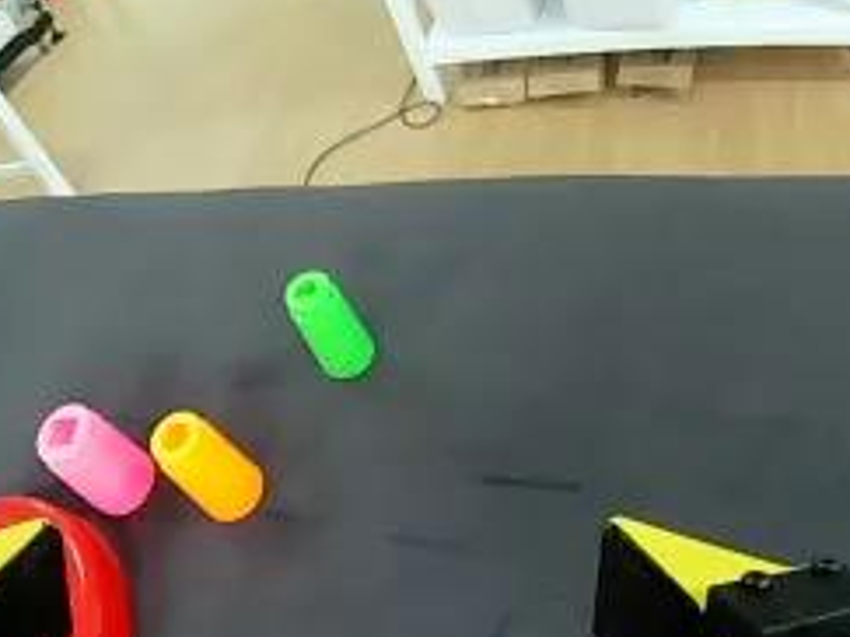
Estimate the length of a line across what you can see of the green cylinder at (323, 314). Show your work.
Real span ≈ 5.7 cm
Edges: (299, 274), (359, 373)
Apparent span = √((359 − 299)² + (373 − 274)²) = 116 px
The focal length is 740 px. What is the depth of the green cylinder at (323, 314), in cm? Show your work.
Distance from the camera = focal length × real span / apparent span = 740 × 5.7 / 116 = 36.4 cm
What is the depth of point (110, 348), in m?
0.452
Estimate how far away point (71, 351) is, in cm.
46.4
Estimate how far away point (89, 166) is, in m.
2.254
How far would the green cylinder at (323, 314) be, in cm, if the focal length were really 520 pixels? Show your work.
Distance from the camera = focal length × real span / apparent span = 520 × 5.7 / 116 = 25.6 cm
